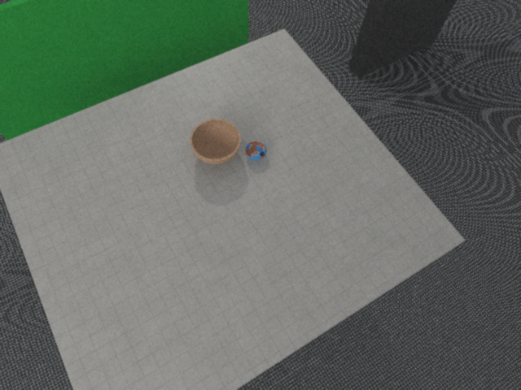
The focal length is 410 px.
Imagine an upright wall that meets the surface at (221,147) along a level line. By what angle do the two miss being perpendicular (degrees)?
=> 0
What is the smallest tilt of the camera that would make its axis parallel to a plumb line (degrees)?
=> 27
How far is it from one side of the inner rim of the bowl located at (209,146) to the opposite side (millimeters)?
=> 112
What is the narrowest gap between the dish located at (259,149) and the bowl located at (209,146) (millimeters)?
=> 17
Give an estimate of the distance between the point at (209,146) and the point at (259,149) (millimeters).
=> 124
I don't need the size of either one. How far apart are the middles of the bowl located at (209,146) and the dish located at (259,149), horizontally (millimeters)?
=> 98
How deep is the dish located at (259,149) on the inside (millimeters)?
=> 14
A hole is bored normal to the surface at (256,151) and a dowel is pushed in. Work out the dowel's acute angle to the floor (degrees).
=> 89
